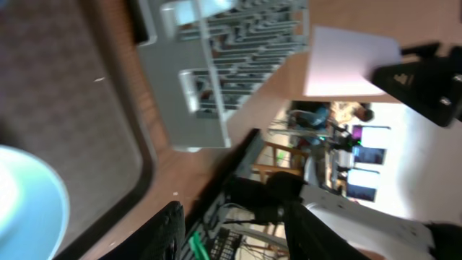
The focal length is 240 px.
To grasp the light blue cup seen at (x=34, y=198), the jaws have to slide left.
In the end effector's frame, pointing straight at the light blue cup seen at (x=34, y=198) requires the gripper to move down.
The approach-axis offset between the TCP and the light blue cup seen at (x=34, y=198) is 7.3cm.
